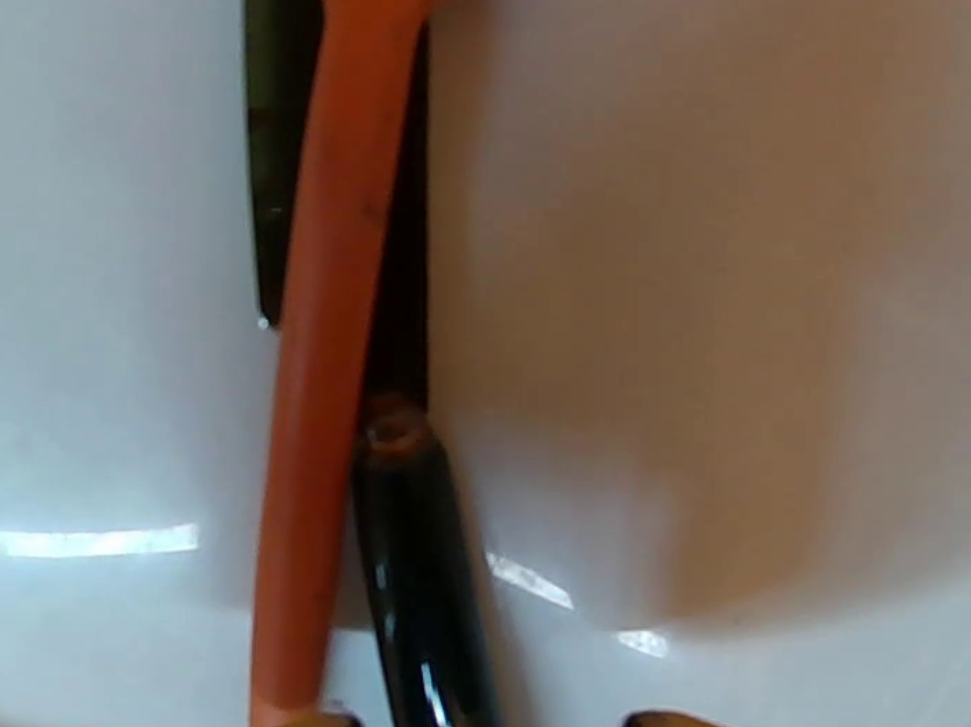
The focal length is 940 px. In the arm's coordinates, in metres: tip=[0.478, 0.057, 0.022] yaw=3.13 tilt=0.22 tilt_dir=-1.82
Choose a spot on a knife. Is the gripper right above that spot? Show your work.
Knife: pixel (433, 609)
Spot straight below the gripper: (493, 711)
Offset right in the picture ≈ -0.006 m
Offset up in the picture ≈ 0.014 m
Picture right, in the arm's axes = (cos(yaw), sin(yaw)) = (cos(3.13), sin(3.13)) = (-1.000, 0.012)
Picture up, in the arm's axes = (-sin(yaw), cos(yaw)) = (-0.012, -1.000)
Move = offset right · picture right + offset up · picture up = -0.006 · (-1.000, 0.012) + 0.014 · (-0.012, -1.000) = (0.006, -0.014) m
Goal = tip + move = (0.478, 0.057) + (0.006, -0.014) = (0.484, 0.043) m
Distance to move = √(0.006² + (-0.014)²) = 0.015 m
Lined up (within 0.02 m)? 0.015 < 0.02, so yes
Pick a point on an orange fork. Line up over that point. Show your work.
Orange fork: pixel (349, 164)
Spot straight below the gripper: (493, 711)
Offset right in the picture ≈ -0.012 m
Offset up in the picture ≈ 0.059 m
Picture right, in the arm's axes = (cos(yaw), sin(yaw)) = (cos(3.13), sin(3.13)) = (-1.000, 0.012)
Picture up, in the arm's axes = (-sin(yaw), cos(yaw)) = (-0.012, -1.000)
Move = offset right · picture right + offset up · picture up = -0.012 · (-1.000, 0.012) + 0.059 · (-0.012, -1.000) = (0.011, -0.059) m
Goal = tip + move = (0.478, 0.057) + (0.011, -0.059) = (0.489, -0.002) m
Distance to move = √(0.011² + (-0.059)²) = 0.060 m
Lined up already (within 0.02 m)? 0.060 ≥ 0.02, so no
